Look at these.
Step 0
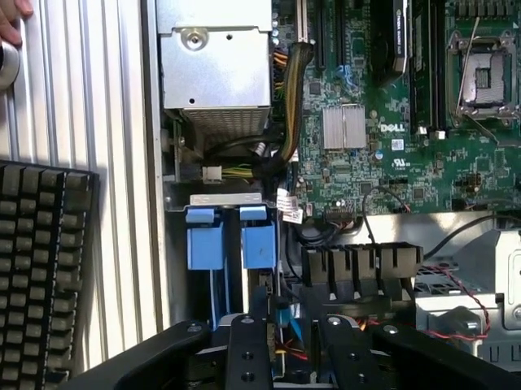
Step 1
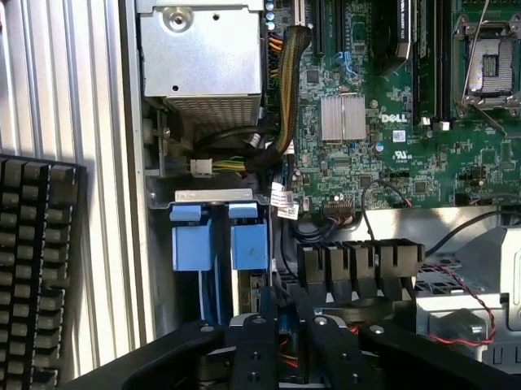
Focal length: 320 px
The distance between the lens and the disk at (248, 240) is 18.9 cm.
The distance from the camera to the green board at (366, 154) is 32.6 cm.
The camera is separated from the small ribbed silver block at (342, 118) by 31.4 cm.
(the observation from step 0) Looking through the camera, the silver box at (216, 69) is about 18.7 cm away.
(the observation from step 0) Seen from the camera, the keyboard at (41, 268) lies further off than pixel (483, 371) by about 24.0 cm.
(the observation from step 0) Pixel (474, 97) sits 34.2 cm from the camera.
